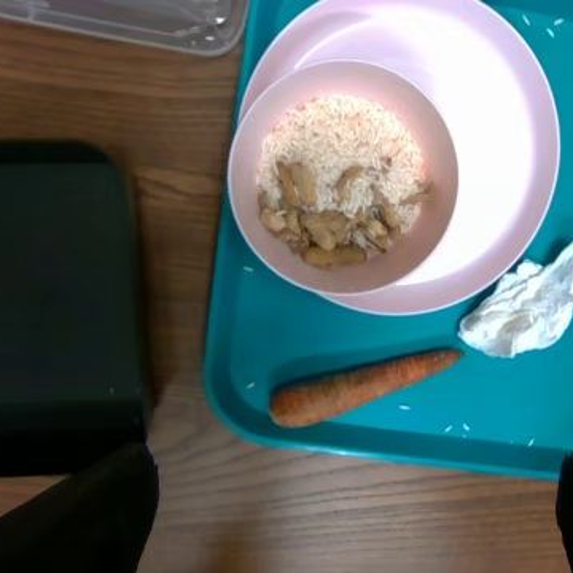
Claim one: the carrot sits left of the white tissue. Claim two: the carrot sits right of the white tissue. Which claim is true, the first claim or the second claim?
The first claim
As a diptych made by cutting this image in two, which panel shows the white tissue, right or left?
Right
